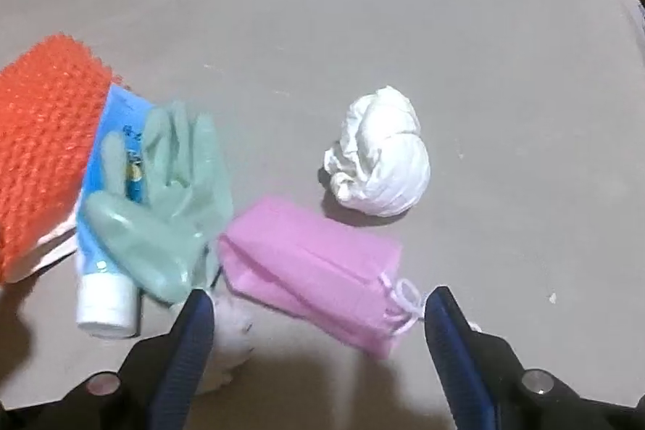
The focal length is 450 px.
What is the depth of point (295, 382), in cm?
16.8
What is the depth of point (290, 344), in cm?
17.8
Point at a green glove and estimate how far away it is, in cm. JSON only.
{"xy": [159, 241], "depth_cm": 16.6}
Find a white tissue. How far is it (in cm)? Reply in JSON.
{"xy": [377, 166], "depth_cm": 17.9}
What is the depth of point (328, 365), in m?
0.172
